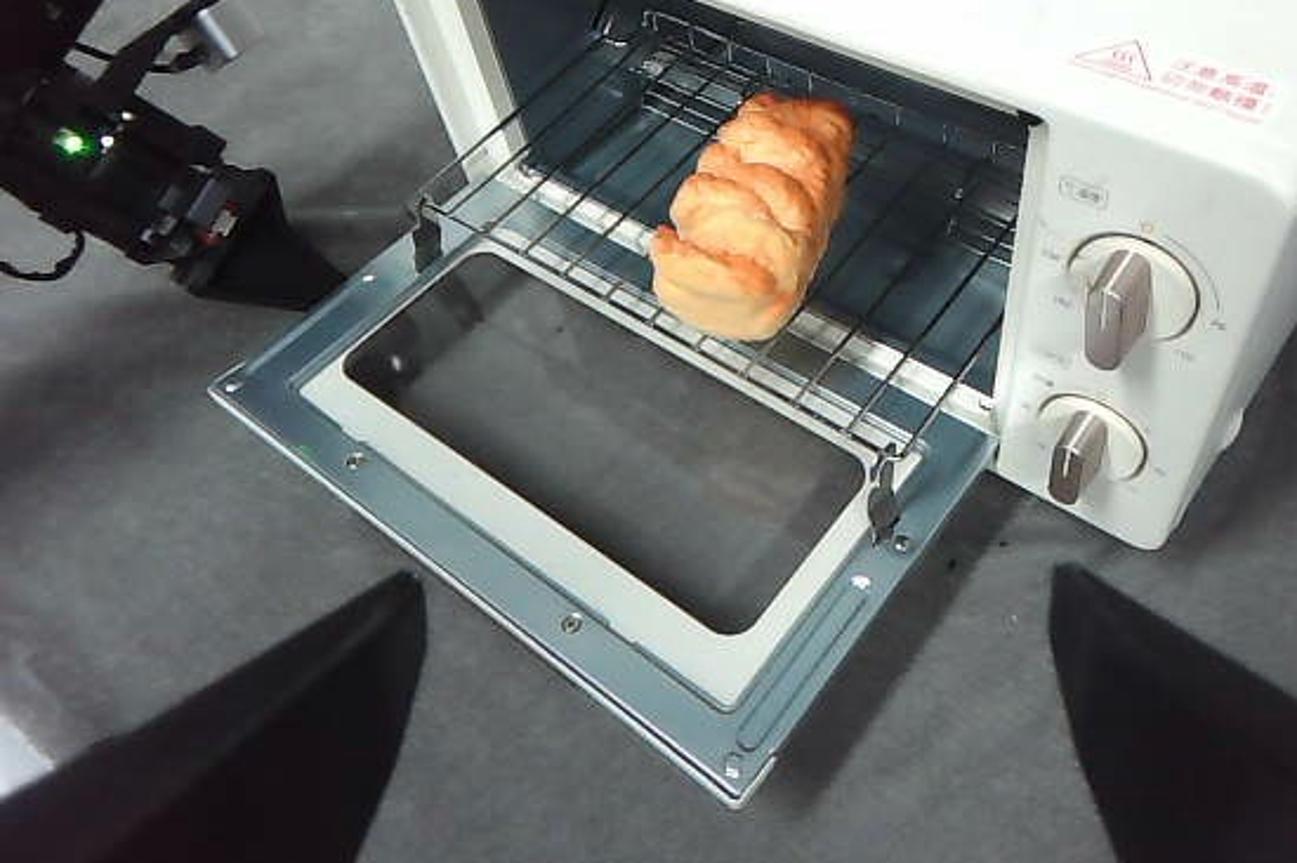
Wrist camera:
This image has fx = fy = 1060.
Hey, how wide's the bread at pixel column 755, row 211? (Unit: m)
0.056 m
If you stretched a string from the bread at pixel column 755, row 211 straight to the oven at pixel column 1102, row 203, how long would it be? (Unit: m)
0.128 m
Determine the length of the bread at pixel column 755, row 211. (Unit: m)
0.099 m
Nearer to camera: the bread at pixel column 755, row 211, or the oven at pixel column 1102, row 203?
the oven
